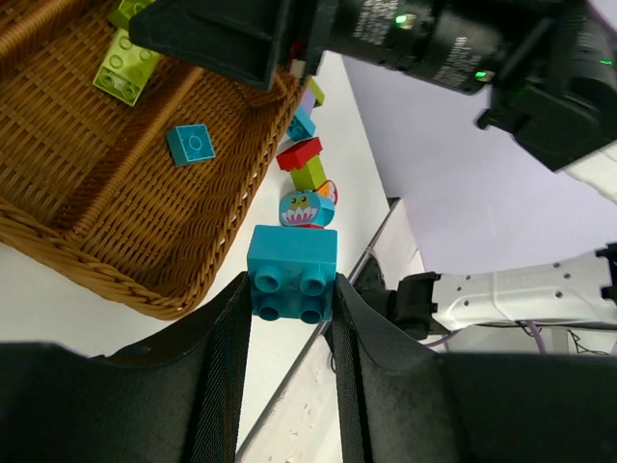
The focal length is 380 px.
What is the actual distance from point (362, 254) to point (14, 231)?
52.5 cm

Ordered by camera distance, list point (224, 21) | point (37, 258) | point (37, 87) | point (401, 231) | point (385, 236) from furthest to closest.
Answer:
point (401, 231) > point (385, 236) > point (37, 87) > point (37, 258) > point (224, 21)

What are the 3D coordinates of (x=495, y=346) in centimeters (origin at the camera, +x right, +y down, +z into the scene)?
(50.3, 30.2, 100.3)

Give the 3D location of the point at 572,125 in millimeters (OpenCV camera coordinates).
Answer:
(151, -62, 213)

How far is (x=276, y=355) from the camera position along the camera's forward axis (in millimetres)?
452

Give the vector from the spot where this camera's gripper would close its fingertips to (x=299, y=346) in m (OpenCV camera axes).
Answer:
(-0.004, 0.129, 0.340)

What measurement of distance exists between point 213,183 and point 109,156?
10.9 centimetres

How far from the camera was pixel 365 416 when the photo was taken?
6.4cm

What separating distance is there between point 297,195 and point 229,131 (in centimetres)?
11.1

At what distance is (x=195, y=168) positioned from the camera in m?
0.363

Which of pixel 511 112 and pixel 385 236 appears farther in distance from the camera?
pixel 385 236

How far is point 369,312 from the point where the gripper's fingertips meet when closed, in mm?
52

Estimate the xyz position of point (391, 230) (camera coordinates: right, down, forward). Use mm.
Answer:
(167, -8, 747)

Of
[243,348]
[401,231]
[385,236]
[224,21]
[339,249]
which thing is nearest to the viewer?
[243,348]

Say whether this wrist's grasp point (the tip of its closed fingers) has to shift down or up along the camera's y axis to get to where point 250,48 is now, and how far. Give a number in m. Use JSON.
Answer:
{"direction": "up", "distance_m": 0.111}

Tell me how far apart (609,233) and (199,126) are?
2.361 ft

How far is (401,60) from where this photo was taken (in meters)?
0.221

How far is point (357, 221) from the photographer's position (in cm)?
64.7

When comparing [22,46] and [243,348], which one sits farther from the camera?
[22,46]

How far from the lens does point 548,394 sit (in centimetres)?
3.2

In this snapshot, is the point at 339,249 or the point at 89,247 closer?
the point at 89,247

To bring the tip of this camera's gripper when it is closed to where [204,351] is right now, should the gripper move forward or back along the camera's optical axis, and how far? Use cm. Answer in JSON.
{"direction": "back", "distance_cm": 7.1}

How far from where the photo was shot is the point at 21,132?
0.248 m

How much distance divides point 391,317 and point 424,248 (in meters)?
0.342

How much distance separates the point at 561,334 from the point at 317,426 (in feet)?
2.004

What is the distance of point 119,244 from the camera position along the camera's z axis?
0.294 metres

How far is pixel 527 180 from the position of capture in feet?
2.188
